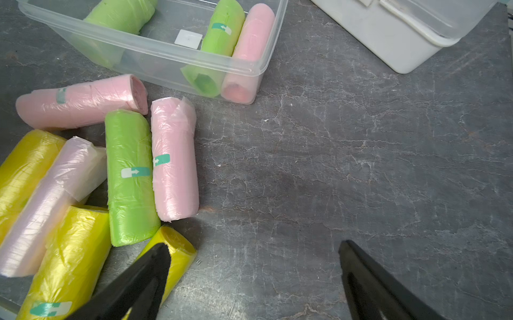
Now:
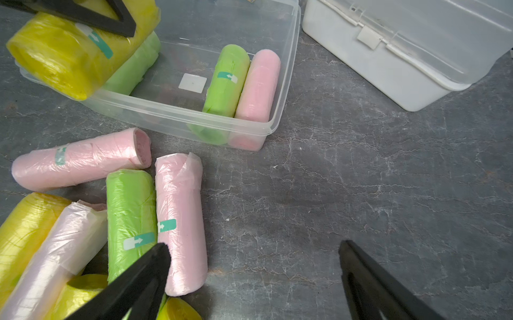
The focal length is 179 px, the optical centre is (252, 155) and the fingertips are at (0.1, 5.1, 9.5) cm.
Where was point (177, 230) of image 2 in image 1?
[171, 164]
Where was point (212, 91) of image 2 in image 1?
[206, 41]
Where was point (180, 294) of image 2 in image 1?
[173, 218]
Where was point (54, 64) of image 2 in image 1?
out of view
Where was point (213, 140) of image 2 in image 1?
[207, 92]
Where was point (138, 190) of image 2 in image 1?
[134, 129]
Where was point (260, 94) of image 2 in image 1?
[252, 46]
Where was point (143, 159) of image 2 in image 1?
[140, 107]
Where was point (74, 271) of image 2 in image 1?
[78, 197]
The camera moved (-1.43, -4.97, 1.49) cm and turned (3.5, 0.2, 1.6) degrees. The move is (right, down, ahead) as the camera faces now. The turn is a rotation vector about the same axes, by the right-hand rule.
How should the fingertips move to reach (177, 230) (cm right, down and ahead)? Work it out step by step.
In image 1: (171, 164)
Lens distortion: small, but non-square pixels can throw off triangulation
Depth by eye ≈ 19.1 cm
Right of the camera ≈ -8.0 cm
Down from the camera ≈ 7.5 cm
From the fingertips = (right, down, depth) − fingertips = (-8.0, 7.5, 19.1) − (0.1, 5.1, 9.5) = (-8.1, 2.4, 9.6) cm
Between the fingers? no
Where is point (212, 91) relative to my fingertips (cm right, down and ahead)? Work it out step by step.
In image 1: (206, 41)
Lens distortion: small, but non-square pixels can throw off triangulation
Depth by eye ≈ 24.5 cm
Right of the camera ≈ -5.5 cm
Down from the camera ≈ -8.1 cm
From the fingertips = (right, down, depth) − fingertips = (-5.5, -8.1, 24.5) − (0.1, 5.1, 9.5) = (-5.6, -13.2, 15.0) cm
Between the fingers? no
